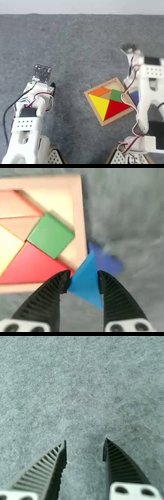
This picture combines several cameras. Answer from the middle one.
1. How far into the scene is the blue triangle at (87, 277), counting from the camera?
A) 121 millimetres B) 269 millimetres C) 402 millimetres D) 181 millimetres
A) 121 millimetres
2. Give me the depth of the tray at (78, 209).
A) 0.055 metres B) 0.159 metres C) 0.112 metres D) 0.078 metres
B) 0.159 metres
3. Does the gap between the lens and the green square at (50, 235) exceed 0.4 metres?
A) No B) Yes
A) No
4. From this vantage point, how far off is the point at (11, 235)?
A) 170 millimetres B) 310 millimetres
A) 170 millimetres
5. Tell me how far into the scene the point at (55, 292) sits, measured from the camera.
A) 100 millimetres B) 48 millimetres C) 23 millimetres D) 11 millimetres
A) 100 millimetres
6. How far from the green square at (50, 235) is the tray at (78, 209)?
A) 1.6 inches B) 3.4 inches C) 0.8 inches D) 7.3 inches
A) 1.6 inches
